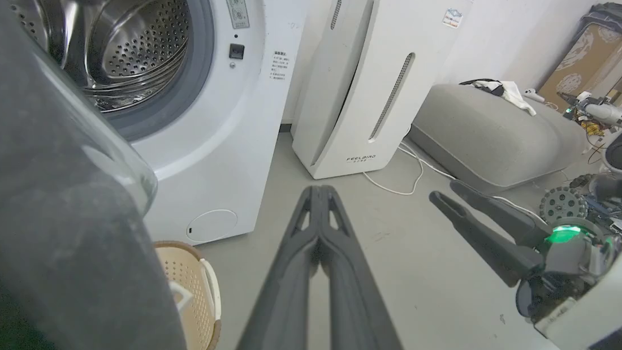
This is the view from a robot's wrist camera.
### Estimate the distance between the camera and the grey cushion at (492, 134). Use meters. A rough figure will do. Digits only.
1.14

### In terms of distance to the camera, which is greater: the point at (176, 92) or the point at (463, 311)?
point at (463, 311)

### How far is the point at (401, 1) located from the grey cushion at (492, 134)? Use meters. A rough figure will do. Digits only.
0.76

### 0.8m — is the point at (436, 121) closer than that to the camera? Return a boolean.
False

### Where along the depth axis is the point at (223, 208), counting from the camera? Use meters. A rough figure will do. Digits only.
0.62

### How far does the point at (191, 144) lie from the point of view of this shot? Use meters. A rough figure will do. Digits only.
0.50

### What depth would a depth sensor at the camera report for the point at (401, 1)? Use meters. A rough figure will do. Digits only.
0.68

